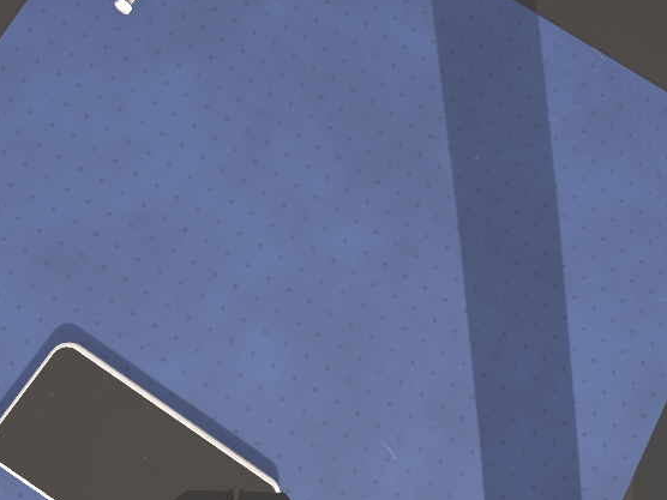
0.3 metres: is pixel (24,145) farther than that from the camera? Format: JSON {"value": true}
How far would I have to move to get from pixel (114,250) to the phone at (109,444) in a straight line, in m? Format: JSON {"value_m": 0.104}
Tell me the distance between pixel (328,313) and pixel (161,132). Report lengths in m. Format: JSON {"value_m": 0.142}
